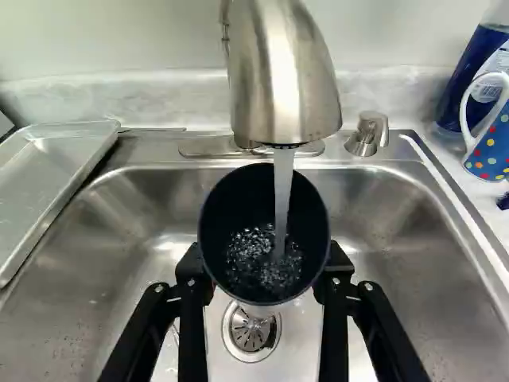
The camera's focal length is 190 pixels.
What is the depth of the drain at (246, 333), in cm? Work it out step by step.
True span: about 10.6 cm
Opposite edges: (222, 326), (277, 342)
Span in the image = sqrt((277 - 222)^2 + (342 - 326)^2) = 57 px
Depth = focal length * true span / span in the image = 190 * 10.6 / 57 = 35.3 cm
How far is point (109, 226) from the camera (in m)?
0.34
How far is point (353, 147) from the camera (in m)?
0.32
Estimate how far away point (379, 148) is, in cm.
32.6
